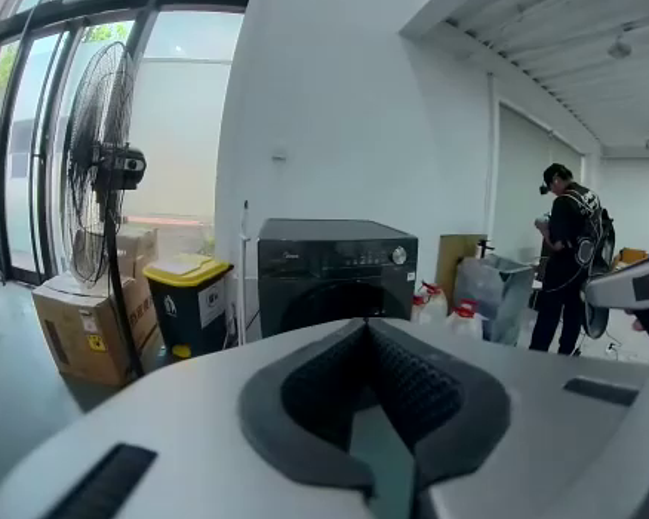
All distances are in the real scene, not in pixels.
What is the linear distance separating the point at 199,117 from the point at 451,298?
2580mm

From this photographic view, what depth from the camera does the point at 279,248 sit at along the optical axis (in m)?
0.719

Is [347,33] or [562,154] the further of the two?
[562,154]

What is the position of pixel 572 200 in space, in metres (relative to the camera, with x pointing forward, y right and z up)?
(0.893, 1.606, 0.300)

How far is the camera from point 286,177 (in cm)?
135.0

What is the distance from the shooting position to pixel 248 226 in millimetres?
1394

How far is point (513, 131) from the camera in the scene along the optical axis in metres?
1.734

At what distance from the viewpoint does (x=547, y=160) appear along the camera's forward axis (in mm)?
2029

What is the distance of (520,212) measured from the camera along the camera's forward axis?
81.82 inches

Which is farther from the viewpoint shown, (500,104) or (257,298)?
(500,104)

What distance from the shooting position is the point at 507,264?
161.6 centimetres

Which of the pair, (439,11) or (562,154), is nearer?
(439,11)

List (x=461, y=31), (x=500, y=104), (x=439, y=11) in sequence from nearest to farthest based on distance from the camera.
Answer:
(x=439, y=11), (x=461, y=31), (x=500, y=104)

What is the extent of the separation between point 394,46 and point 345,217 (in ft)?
4.571

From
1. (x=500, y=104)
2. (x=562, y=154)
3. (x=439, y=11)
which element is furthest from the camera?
(x=562, y=154)

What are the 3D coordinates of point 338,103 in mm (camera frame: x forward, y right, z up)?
(1251, 63, 1025)

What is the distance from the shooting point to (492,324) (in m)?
1.454

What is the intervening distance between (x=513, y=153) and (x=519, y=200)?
0.598 m

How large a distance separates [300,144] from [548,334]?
7.452ft

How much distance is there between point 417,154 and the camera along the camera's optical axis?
146.8 centimetres

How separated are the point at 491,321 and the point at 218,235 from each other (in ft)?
6.692

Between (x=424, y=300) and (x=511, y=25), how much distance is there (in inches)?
91.34

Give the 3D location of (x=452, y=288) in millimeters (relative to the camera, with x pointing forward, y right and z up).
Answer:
(1878, 1161, -307)
